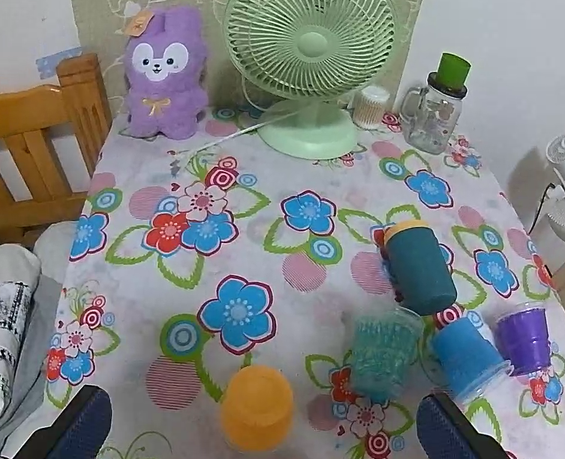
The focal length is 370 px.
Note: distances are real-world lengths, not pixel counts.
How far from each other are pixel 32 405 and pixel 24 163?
0.499m

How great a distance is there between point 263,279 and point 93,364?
21.9 centimetres

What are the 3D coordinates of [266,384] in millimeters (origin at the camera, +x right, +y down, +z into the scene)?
(-12, 123, 274)

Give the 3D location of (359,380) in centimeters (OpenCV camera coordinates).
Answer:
(7.4, 14.0, 32.0)

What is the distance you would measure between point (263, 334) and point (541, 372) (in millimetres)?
377

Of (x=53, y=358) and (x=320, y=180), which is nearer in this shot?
(x=53, y=358)

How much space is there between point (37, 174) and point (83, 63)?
297 millimetres

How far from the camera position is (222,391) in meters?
0.339

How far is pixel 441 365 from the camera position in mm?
377

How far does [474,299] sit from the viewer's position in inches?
17.38

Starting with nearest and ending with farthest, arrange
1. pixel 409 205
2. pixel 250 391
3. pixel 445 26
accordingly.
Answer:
1. pixel 250 391
2. pixel 409 205
3. pixel 445 26

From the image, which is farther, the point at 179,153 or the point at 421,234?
the point at 179,153

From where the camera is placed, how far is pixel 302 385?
35.1cm

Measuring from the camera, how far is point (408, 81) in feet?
2.252

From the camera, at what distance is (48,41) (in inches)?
19.62

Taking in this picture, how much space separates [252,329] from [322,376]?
9.1 centimetres

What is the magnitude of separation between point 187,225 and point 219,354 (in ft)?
0.611

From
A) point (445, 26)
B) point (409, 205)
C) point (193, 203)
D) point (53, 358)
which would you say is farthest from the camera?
point (445, 26)

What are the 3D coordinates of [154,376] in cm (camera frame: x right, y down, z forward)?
(-13.2, 14.8, 34.1)

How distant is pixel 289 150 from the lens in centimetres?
59.2

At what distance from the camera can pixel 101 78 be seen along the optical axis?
1.882 ft

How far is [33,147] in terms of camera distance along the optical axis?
61.4 centimetres

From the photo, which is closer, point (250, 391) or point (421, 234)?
point (250, 391)
